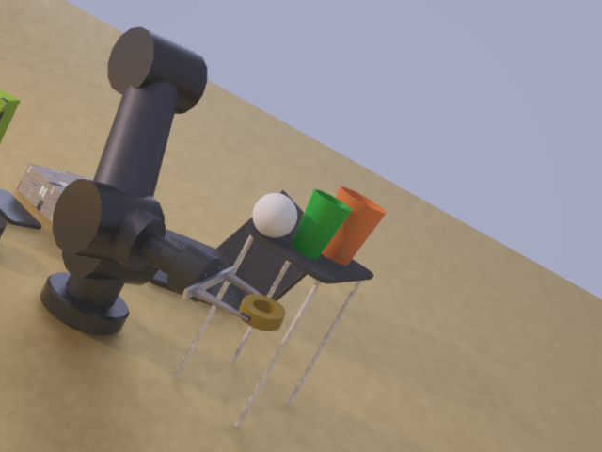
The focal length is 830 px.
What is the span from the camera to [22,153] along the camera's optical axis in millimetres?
1991

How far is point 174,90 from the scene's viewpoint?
50.92 inches

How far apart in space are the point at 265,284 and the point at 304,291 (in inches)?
14.30

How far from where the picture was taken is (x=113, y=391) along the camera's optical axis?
1.165 meters

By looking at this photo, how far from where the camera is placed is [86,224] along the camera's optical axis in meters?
1.137

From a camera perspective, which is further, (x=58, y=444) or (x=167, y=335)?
(x=167, y=335)

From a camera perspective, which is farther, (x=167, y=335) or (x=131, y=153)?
(x=167, y=335)

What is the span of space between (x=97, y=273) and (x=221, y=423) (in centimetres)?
29.3

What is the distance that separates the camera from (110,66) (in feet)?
4.299

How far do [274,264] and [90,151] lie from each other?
2.628 ft

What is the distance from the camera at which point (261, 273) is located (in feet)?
6.009

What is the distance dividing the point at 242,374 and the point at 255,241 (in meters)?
0.546

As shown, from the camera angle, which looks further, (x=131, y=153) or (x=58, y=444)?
(x=131, y=153)

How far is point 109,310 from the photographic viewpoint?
1.320m

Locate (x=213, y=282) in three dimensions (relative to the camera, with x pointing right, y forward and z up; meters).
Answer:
(-0.121, 1.144, -0.078)

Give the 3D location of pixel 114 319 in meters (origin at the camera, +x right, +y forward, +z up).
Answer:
(-0.293, 1.304, -0.147)

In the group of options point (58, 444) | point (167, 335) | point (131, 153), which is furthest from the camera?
point (167, 335)

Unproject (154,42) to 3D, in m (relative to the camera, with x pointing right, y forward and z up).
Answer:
(-0.221, 1.257, 0.277)

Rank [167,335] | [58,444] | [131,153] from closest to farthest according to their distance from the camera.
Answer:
1. [58,444]
2. [131,153]
3. [167,335]

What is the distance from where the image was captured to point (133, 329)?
139.0cm

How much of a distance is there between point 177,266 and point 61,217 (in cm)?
18.9

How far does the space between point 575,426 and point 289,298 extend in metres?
0.914

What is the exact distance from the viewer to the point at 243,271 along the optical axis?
6.182 ft
